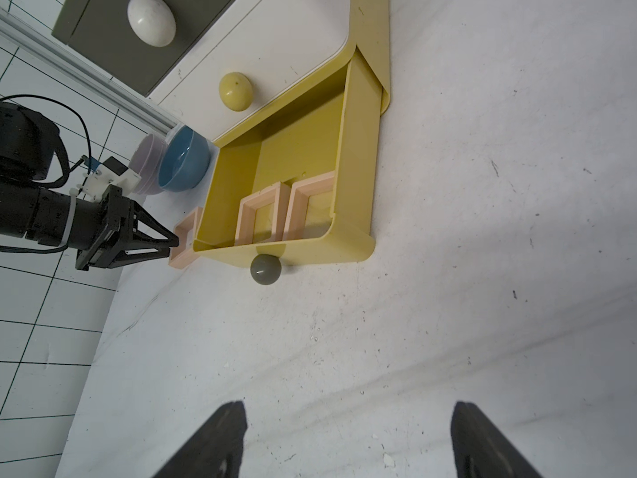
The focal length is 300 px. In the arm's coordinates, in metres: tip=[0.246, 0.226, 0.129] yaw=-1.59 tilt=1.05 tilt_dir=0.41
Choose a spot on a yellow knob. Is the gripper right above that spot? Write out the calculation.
Yellow knob: pixel (236, 88)
Going straight down, the gripper lands at: (462, 413)
Offset right in the image ≈ -0.117 m
Offset up in the image ≈ 0.227 m
Image right, in the arm's axes = (cos(yaw), sin(yaw)) = (cos(-1.59), sin(-1.59)) = (-0.019, -1.000)
Image up, in the arm's axes = (-sin(yaw), cos(yaw)) = (1.000, -0.019)
Move = offset right × image right + offset up × image up = -0.117 × (-0.019, -1.000) + 0.227 × (1.000, -0.019) = (0.229, 0.113) m
Target = tip + move = (0.246, 0.226) + (0.229, 0.113) = (0.475, 0.339) m
Distance to move = √(0.229² + 0.113²) = 0.255 m
Lined up (within 0.02 m)? 0.255 ≥ 0.02, so no
